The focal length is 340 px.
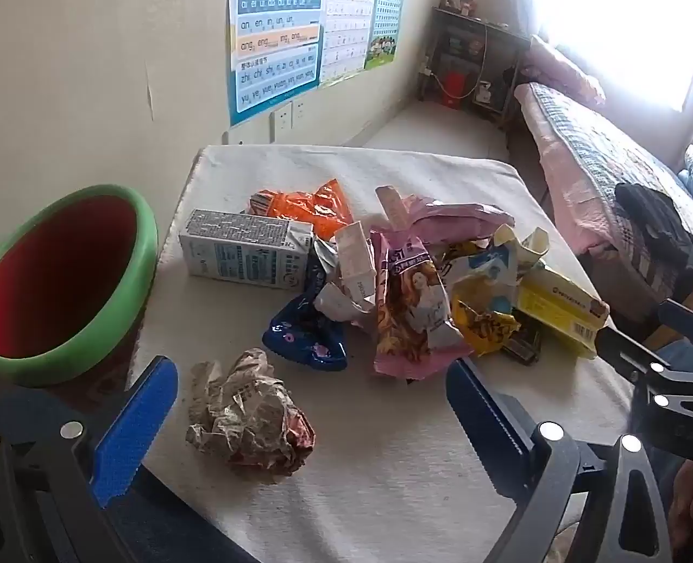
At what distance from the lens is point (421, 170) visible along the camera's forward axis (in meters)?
0.477

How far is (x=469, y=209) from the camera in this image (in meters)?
0.312

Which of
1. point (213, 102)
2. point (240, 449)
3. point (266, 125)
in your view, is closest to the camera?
point (240, 449)

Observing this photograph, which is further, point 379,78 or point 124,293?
point 379,78

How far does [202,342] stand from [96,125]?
1.195ft

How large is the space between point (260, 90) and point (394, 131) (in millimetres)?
1136

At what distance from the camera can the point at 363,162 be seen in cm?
46.5

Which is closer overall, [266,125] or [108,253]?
[108,253]

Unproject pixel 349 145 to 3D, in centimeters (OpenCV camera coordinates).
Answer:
(2.0, -56.4, 131.4)

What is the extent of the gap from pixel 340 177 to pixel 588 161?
2.154 ft

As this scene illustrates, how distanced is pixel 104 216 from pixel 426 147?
155.8 cm

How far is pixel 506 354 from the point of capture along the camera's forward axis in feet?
0.930

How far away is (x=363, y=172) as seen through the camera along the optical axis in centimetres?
44.6

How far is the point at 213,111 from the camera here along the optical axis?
549 mm

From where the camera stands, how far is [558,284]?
28.6 cm

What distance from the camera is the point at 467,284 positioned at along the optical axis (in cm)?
27.8

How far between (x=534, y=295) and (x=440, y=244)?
0.110 m

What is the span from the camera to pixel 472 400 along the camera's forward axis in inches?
3.61

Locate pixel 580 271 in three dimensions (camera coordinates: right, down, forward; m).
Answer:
(0.335, -0.011, 0.390)

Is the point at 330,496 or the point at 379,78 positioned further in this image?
the point at 379,78

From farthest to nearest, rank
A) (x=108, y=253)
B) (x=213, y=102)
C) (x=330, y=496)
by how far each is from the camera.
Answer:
(x=213, y=102)
(x=108, y=253)
(x=330, y=496)

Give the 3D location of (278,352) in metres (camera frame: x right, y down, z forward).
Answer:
(-0.046, 0.049, 0.224)

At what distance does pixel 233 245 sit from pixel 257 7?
57.2 centimetres
